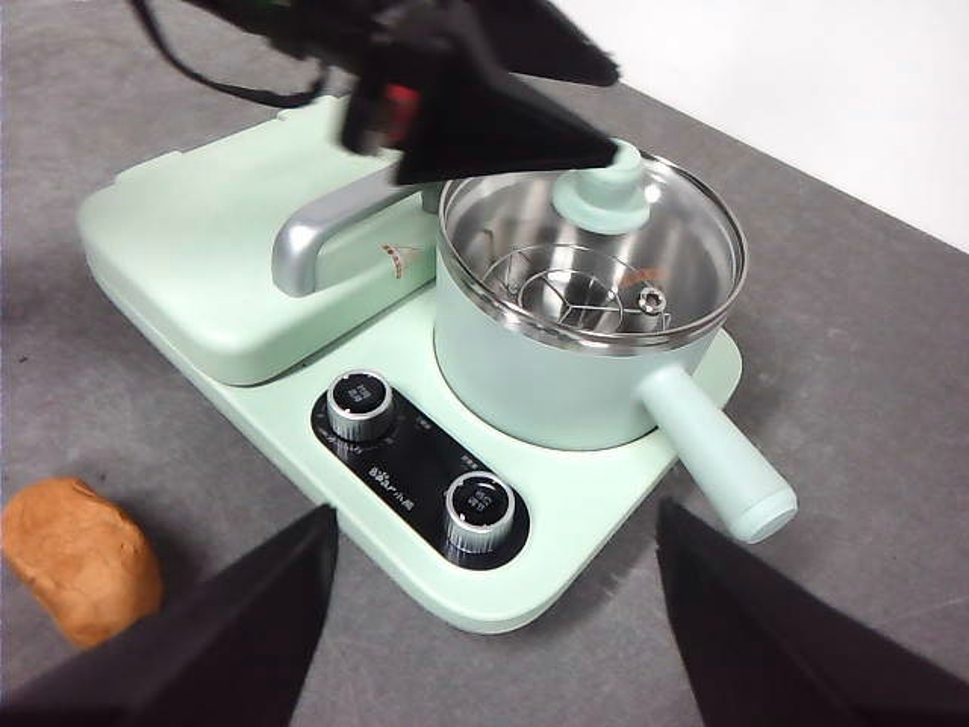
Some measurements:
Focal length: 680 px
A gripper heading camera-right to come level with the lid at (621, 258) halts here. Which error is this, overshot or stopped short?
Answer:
Stopped short.
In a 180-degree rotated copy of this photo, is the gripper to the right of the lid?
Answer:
Yes.
